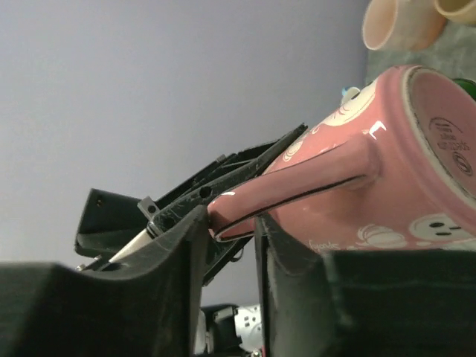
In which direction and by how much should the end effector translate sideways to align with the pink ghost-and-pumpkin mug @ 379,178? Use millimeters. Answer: Approximately 59mm to the right.
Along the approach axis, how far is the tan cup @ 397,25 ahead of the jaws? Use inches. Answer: About 14.2in.
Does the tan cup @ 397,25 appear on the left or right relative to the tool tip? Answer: Right!
